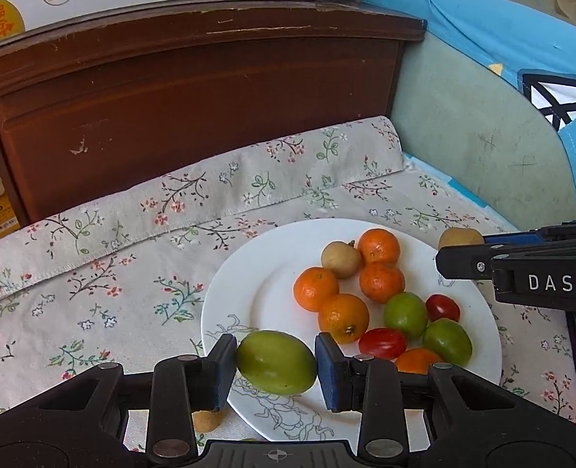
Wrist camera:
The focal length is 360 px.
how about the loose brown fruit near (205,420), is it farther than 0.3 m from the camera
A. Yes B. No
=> B. No
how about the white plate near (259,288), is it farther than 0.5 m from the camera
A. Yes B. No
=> B. No
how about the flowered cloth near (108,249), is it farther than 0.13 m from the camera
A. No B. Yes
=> B. Yes
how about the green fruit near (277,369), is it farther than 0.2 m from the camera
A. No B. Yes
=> A. No
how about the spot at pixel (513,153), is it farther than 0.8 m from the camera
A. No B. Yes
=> A. No
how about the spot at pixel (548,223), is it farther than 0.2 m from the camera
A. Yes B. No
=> A. Yes
